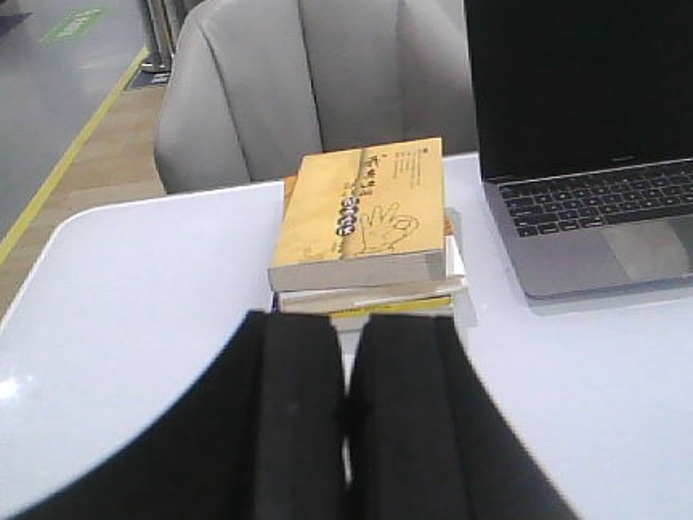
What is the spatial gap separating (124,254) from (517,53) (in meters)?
0.451

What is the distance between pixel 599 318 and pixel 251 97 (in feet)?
2.187

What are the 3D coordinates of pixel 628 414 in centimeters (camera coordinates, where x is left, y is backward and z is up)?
(-18.9, -54.3, -10.3)

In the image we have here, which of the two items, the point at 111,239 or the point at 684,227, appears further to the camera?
the point at 111,239

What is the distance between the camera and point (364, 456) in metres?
0.085

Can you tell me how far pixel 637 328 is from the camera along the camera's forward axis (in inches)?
24.15

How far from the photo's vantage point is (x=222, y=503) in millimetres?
76

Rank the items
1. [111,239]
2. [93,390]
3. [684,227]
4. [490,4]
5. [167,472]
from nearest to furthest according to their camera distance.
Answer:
[167,472] → [93,390] → [684,227] → [490,4] → [111,239]

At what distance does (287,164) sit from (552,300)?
1.991 feet

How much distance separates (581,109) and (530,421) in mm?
375

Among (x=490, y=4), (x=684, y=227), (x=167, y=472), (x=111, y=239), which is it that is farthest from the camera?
(x=111, y=239)

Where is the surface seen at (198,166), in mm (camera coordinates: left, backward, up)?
(204, -1074, 129)

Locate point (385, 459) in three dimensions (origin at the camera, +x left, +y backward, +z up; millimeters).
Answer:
(-4, -84, -21)

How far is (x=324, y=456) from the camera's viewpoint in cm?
8.8

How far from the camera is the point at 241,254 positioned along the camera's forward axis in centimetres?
78.9

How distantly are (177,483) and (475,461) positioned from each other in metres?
0.030

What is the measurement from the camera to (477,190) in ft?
2.729

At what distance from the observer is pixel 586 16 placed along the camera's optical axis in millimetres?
758

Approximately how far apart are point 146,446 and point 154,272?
724 millimetres

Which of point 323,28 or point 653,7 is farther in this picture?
point 323,28

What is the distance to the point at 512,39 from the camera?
0.765m

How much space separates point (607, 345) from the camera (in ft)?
1.973
